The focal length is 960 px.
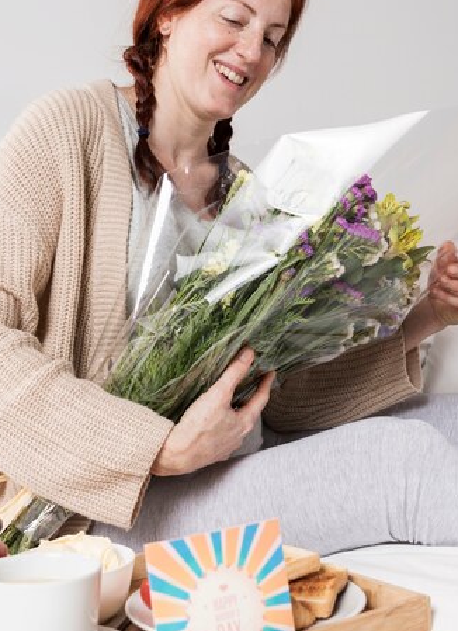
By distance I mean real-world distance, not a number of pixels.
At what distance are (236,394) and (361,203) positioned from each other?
0.33 meters

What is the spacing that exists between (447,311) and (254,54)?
0.54 metres

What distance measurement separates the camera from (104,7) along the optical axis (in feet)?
9.09

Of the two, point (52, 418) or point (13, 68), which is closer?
point (52, 418)

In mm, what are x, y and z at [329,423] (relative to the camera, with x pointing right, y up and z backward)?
(176, -189, -1697)

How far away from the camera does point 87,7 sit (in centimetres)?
275

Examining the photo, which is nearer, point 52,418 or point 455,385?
point 52,418

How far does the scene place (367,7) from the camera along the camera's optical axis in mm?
3045

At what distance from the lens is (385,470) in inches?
48.1

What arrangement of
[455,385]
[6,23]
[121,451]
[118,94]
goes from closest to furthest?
[121,451] → [118,94] → [455,385] → [6,23]

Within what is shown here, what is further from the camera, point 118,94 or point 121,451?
point 118,94

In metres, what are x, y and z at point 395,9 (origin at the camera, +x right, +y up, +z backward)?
(0.53, 0.97, -3.07)

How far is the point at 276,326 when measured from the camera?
1257mm

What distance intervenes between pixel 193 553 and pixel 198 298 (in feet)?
1.49

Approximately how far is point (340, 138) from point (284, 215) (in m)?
0.14

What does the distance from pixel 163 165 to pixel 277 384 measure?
16.3 inches

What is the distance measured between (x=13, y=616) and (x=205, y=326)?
57 cm

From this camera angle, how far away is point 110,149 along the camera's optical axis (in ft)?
4.78

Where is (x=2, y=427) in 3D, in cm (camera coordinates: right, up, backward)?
(-29, -14, -123)

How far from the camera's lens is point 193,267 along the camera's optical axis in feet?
4.10

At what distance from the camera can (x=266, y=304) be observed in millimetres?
1223

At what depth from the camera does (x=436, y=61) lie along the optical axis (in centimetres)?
313

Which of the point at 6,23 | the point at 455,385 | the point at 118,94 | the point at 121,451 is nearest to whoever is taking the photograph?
the point at 121,451
